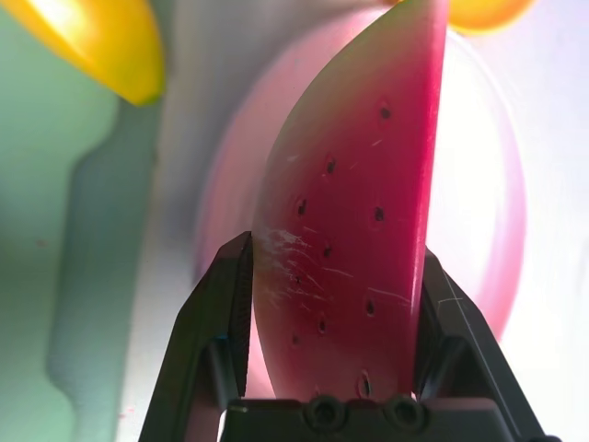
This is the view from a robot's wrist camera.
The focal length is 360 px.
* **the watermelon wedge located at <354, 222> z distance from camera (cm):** 8.7
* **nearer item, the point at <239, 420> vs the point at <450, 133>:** point at <239, 420>
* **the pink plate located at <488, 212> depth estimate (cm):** 21.3
